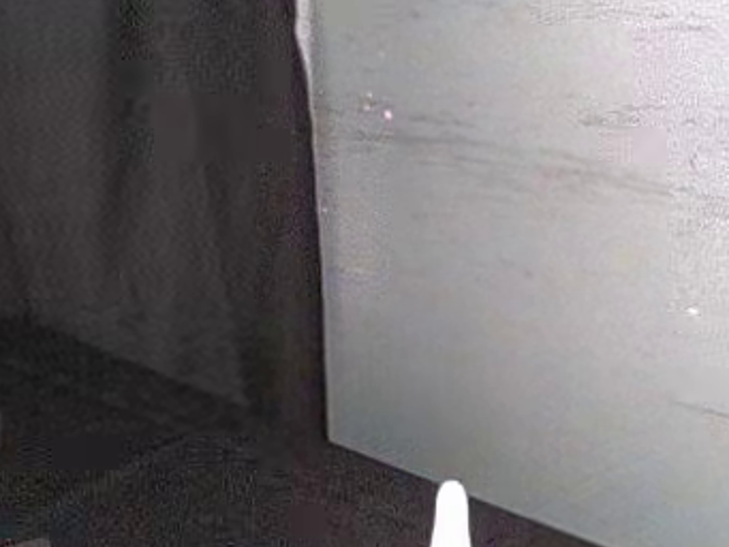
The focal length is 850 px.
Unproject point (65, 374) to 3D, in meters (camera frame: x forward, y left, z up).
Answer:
(0.709, 0.249, -0.085)

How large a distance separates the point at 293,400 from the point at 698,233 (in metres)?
0.487

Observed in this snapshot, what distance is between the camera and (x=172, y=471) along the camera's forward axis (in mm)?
568

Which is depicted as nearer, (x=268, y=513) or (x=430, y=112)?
(x=268, y=513)

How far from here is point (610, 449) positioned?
0.805 m

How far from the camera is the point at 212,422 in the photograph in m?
0.629

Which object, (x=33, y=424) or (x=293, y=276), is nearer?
(x=33, y=424)

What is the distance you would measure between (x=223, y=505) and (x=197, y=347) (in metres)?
0.428

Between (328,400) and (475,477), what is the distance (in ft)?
0.674

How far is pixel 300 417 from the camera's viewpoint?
0.982 metres

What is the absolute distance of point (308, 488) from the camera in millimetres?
542

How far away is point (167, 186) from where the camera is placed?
875 millimetres

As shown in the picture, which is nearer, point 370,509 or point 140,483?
point 370,509

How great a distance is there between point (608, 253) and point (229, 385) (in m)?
0.454

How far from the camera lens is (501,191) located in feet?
2.611

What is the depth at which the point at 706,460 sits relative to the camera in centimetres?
74.8

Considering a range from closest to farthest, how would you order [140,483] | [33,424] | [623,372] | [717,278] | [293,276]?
[140,483]
[33,424]
[717,278]
[623,372]
[293,276]

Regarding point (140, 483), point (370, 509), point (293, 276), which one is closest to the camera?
point (370, 509)

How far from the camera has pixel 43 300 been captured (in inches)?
33.75

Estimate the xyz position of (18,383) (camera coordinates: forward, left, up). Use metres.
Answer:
(0.698, 0.283, -0.090)

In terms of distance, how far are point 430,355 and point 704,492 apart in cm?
30.2

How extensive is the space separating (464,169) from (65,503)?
0.469 m

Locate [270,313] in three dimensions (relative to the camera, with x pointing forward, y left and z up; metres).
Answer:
(0.934, 0.103, -0.044)
